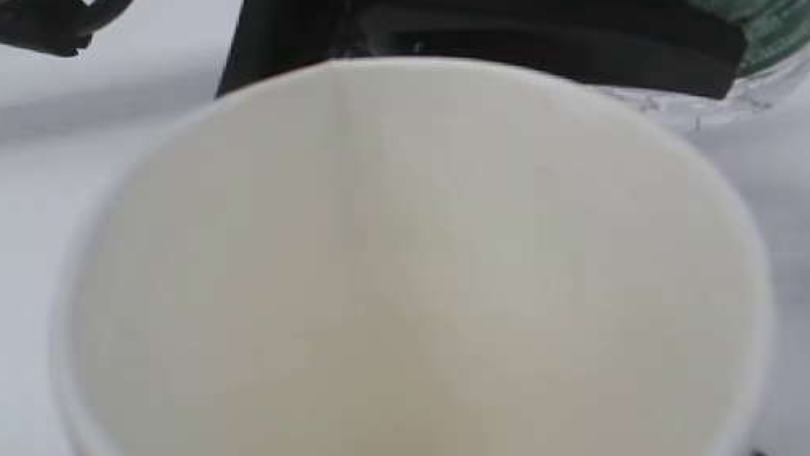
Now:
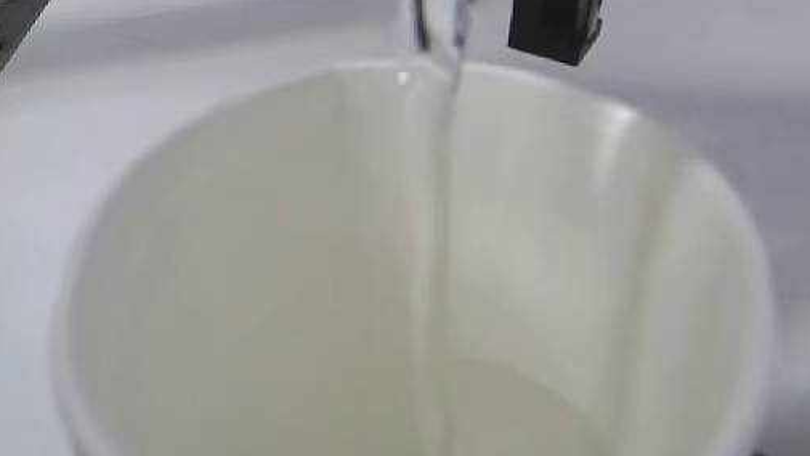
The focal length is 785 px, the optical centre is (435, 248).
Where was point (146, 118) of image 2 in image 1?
[21, 202]
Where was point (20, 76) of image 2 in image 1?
out of view
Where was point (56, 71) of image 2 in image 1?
out of view
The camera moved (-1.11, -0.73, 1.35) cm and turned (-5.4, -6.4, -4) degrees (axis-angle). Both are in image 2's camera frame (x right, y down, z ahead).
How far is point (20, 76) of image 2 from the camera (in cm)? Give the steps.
In image 1: out of view, so can't triangulate
Estimated depth ≈ 38.6 cm
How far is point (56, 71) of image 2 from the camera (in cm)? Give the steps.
In image 1: out of view, so can't triangulate
Estimated depth ≈ 38.5 cm
